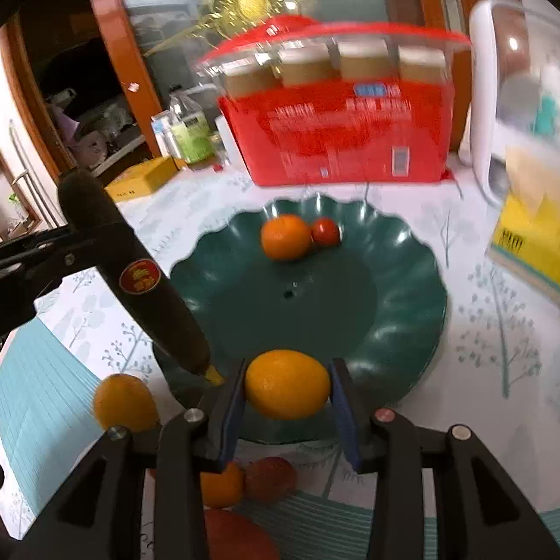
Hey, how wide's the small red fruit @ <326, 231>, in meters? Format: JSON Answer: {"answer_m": 0.026}
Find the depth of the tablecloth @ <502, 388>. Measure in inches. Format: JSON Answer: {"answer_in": 5.3}
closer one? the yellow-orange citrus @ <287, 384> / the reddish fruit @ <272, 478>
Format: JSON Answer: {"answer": "yellow-orange citrus"}
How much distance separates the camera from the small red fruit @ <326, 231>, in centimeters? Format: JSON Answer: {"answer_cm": 23.6}
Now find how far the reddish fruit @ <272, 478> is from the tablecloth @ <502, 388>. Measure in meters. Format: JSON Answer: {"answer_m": 0.169}
